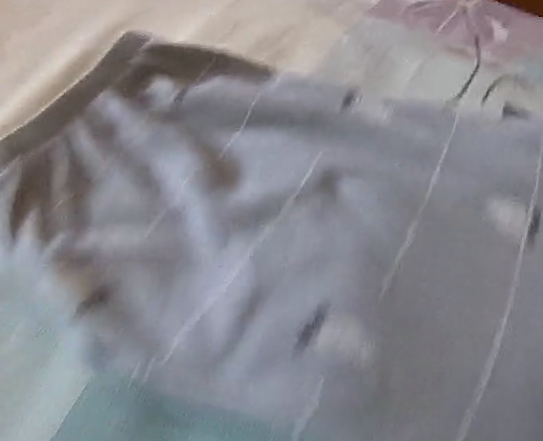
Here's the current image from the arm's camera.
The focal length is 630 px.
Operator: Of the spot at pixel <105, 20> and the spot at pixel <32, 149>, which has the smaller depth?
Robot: The spot at pixel <32, 149>
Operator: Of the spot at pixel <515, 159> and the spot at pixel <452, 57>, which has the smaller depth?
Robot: The spot at pixel <515, 159>
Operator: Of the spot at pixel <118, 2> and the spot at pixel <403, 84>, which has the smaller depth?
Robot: The spot at pixel <403, 84>
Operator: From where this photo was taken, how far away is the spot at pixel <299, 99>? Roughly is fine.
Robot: 317 millimeters
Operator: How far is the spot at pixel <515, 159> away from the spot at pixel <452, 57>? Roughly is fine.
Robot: 127 millimeters
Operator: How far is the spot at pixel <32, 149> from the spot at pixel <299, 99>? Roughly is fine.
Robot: 133 millimeters
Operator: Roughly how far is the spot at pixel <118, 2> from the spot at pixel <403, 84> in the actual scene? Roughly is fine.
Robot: 225 millimeters
